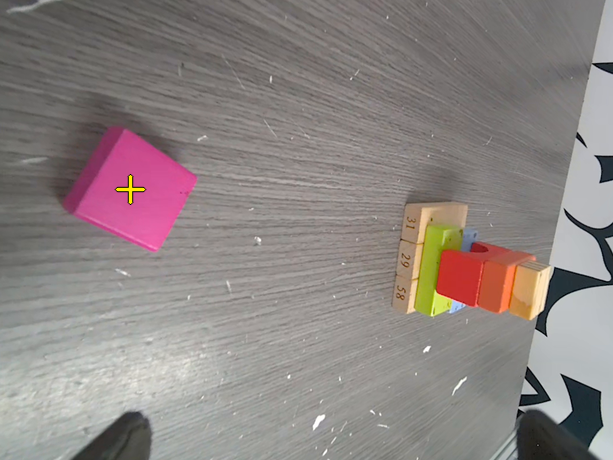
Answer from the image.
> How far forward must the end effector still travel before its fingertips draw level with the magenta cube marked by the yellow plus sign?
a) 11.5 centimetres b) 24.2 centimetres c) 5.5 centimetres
c) 5.5 centimetres
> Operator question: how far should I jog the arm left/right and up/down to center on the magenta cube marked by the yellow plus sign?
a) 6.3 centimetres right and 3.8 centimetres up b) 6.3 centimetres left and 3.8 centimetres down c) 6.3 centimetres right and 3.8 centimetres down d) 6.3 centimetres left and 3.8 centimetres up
d) 6.3 centimetres left and 3.8 centimetres up
